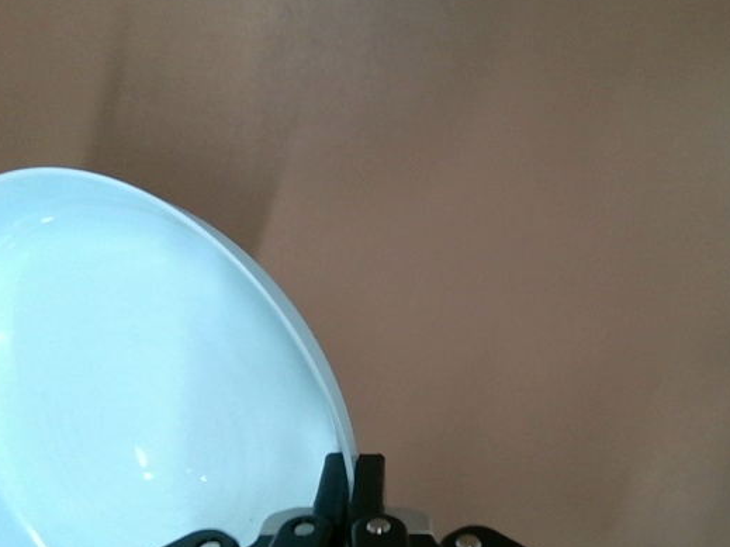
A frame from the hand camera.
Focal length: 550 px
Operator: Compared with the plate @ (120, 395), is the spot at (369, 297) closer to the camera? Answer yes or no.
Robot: No.
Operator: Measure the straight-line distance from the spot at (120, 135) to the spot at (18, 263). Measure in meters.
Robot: 0.37
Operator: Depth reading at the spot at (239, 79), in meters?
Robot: 0.51
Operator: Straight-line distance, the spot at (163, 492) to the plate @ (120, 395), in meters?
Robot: 0.04
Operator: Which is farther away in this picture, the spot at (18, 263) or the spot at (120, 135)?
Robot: spot at (120, 135)
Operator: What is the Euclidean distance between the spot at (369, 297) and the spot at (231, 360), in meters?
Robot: 0.37
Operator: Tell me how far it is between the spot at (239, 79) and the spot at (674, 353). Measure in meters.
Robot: 0.52
